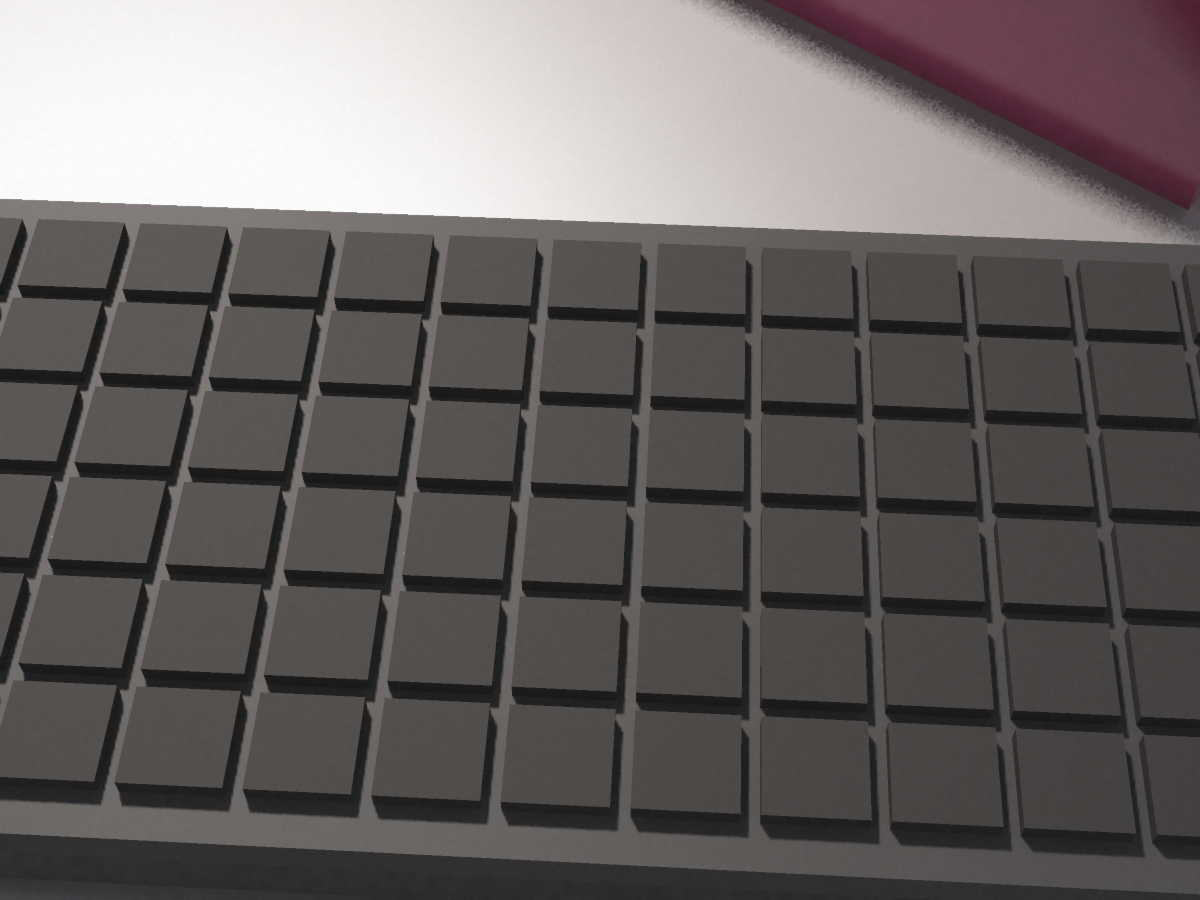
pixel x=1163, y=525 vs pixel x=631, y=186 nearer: pixel x=1163, y=525
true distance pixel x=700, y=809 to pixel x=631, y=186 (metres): 0.143
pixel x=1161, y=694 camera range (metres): 0.273
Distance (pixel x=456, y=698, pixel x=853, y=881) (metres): 0.065
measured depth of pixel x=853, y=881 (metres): 0.259
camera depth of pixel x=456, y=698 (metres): 0.276
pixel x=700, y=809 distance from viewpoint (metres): 0.262
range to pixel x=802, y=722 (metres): 0.270
